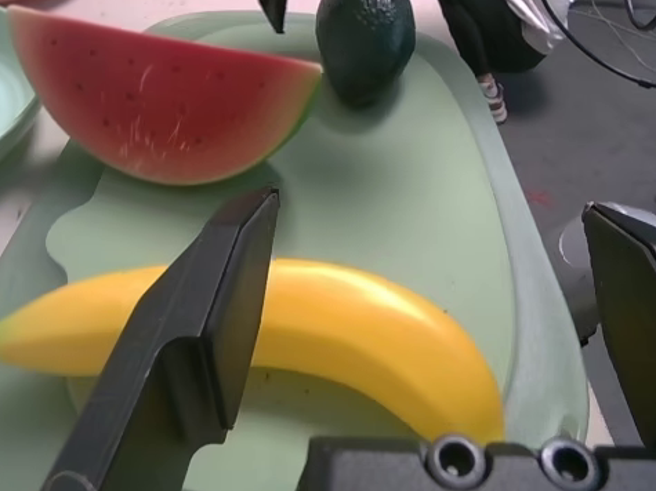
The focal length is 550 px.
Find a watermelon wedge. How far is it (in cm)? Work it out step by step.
Pixel: (166, 99)
Edge pixels: (32, 85), (290, 133)
Size in pixels = √((290 - 32)² + (133 - 85)²) = 262 px
True size ≈ 10.1 cm
Depth = focal length · true size / size in pixels = 550 · 10.1 / 262 = 21.2 cm
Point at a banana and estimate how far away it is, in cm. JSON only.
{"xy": [289, 328], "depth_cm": 15.9}
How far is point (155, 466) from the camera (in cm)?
7.4
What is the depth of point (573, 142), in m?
1.558
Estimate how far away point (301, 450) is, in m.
0.166
